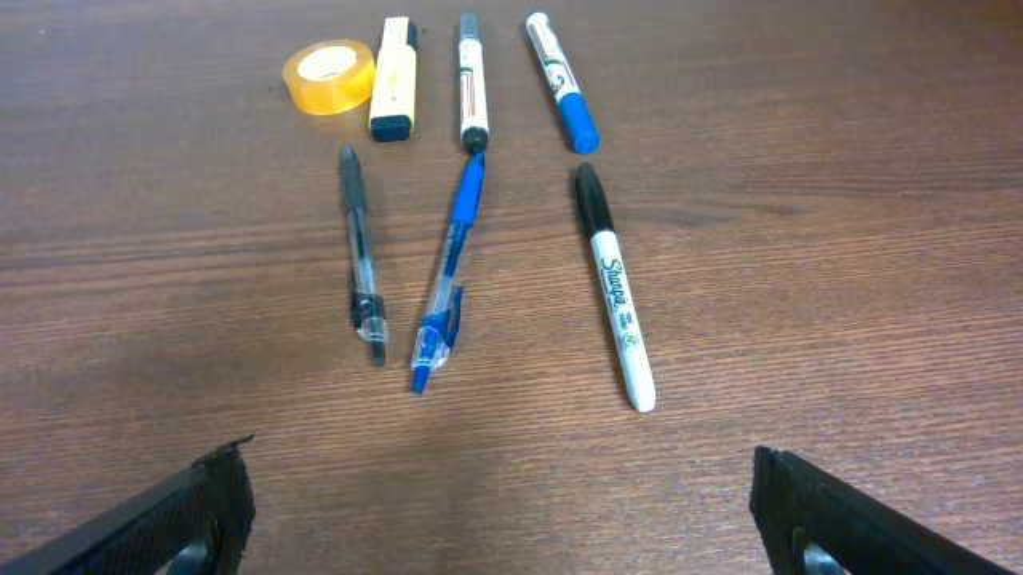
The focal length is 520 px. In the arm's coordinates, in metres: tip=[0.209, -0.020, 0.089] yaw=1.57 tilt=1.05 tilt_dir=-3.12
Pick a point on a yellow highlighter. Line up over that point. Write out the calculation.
Yellow highlighter: at (392, 106)
Where the gripper would land: (517, 559)
Offset right in the picture ≈ -0.073 m
Offset up in the picture ≈ 0.235 m
Picture right, in the arm's axes = (cos(yaw), sin(yaw)) = (cos(1.57), sin(1.57)) = (0.001, 1.000)
Picture up, in the arm's axes = (-sin(yaw), cos(yaw)) = (-1.000, 0.001)
Move = offset right × picture right + offset up × picture up = -0.073 × (0.001, 1.000) + 0.235 × (-1.000, 0.001) = (-0.235, -0.073) m
New position = tip + move = (0.209, -0.020) + (-0.235, -0.073) = (-0.026, -0.093) m
Length of the move = √((-0.235)² + (-0.073)²) = 0.246 m
Lined up to begin with (within 0.02 m)? 0.246 ≥ 0.02, so no
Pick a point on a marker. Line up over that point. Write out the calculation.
Marker: at (595, 213)
Where the gripper would land: (517, 559)
Offset right in the picture ≈ 0.038 m
Offset up in the picture ≈ 0.150 m
Picture right, in the arm's axes = (cos(yaw), sin(yaw)) = (cos(1.57), sin(1.57)) = (0.001, 1.000)
Picture up, in the arm's axes = (-sin(yaw), cos(yaw)) = (-1.000, 0.001)
Move = offset right × picture right + offset up × picture up = 0.038 × (0.001, 1.000) + 0.150 × (-1.000, 0.001) = (-0.150, 0.038) m
New position = tip + move = (0.209, -0.020) + (-0.150, 0.038) = (0.059, 0.018) m
Length of the move = √((-0.150)² + 0.038²) = 0.155 m
Lined up to begin with (within 0.02 m)? 0.155 ≥ 0.02, so no
